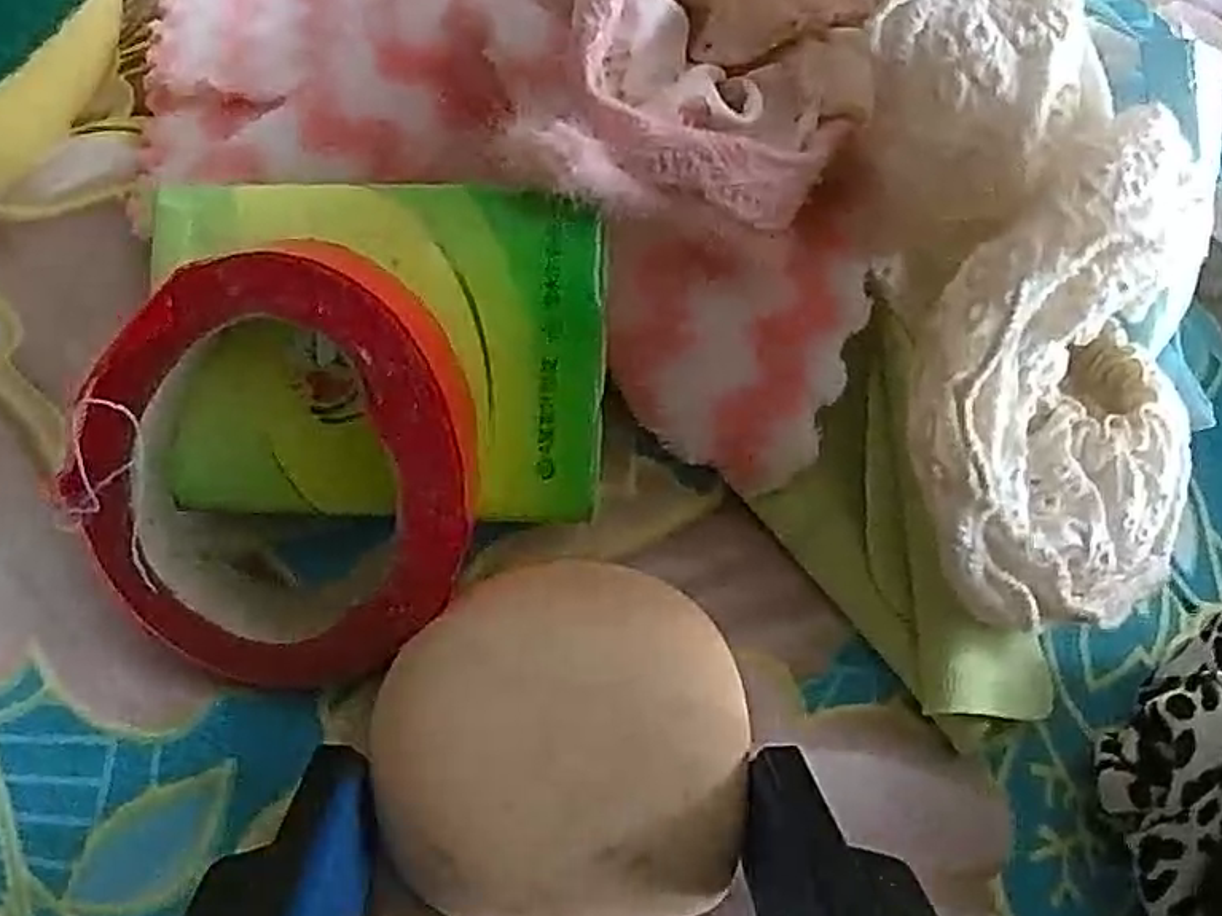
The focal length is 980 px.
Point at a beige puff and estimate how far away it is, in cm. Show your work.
Location: (556, 738)
Edges: (370, 749), (748, 749)
Size in pixels = 748 - 370 = 378 px
Physical size: about 4.7 cm
Distance = focal length * physical size / size in pixels = 980 * 4.7 / 378 = 12.2 cm
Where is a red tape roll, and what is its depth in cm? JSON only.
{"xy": [335, 292], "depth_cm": 10.9}
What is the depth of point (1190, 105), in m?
0.145
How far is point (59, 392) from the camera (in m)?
0.152
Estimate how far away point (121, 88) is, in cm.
18.4
